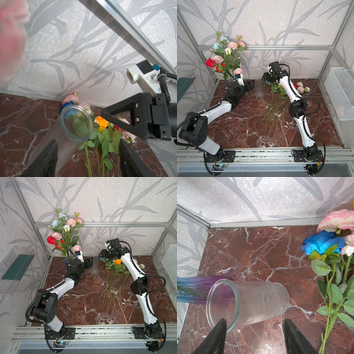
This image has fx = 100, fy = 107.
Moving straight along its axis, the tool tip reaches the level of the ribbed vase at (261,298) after 7 centimetres.
